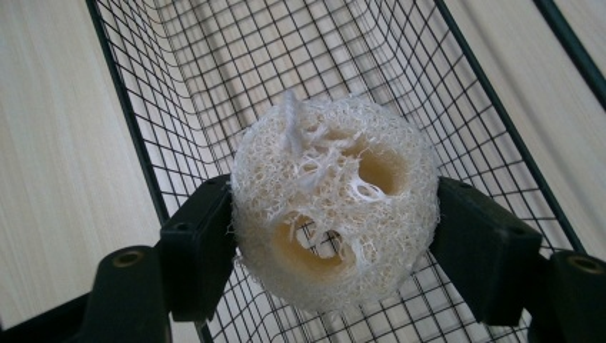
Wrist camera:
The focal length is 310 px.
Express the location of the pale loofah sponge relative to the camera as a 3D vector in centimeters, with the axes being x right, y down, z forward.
(0.8, 0.1, 7.3)

